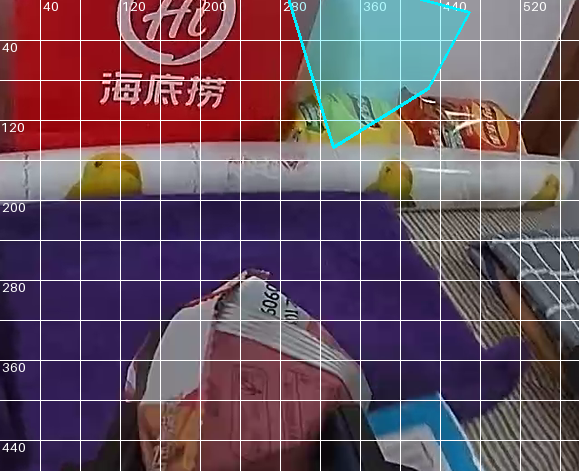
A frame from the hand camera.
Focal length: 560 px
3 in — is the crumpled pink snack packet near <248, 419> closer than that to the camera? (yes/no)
no
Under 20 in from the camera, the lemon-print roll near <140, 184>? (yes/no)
yes
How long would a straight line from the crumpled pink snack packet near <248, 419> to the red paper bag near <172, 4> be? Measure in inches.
12.9
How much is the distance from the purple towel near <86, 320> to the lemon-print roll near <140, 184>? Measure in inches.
4.1
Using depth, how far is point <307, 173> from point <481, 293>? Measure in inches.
7.5
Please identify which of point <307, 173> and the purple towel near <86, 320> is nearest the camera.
purple towel near <86, 320>
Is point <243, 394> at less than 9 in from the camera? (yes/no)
yes
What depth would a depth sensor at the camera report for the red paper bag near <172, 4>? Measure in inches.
14.0
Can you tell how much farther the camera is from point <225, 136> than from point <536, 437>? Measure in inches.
3.4
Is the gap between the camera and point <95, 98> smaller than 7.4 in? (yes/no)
no
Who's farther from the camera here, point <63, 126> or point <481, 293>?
point <481, 293>
